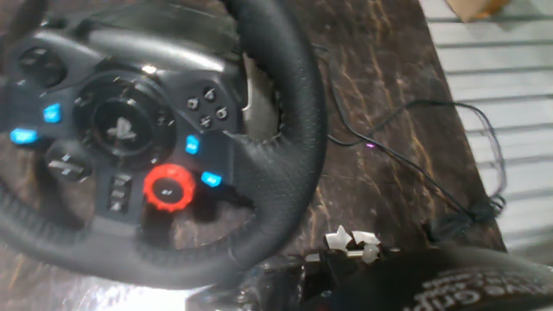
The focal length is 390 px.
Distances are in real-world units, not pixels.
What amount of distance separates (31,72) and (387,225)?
1.224 feet

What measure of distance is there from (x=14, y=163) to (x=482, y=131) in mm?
563

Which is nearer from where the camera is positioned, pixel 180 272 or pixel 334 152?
pixel 180 272

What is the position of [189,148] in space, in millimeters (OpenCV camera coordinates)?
(-65, -7, 273)

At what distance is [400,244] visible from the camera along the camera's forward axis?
44.9 centimetres

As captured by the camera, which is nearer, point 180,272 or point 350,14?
point 180,272

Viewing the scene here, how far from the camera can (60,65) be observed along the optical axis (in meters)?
0.252

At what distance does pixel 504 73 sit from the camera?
22.67 inches

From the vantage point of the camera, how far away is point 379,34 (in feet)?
1.822

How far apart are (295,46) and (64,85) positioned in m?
0.155

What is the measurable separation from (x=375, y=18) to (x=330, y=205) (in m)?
0.290

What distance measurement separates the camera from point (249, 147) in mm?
266

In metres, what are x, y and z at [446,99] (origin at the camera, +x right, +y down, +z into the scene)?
(0.223, -0.079, 0.535)

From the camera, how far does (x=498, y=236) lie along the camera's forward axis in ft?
1.565

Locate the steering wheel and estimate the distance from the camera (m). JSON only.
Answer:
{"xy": [285, 138], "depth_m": 0.258}

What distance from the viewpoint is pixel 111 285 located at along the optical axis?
1.256 feet

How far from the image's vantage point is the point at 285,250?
0.423m

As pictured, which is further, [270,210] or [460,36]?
[460,36]

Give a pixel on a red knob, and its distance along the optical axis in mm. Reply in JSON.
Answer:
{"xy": [168, 187], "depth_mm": 279}
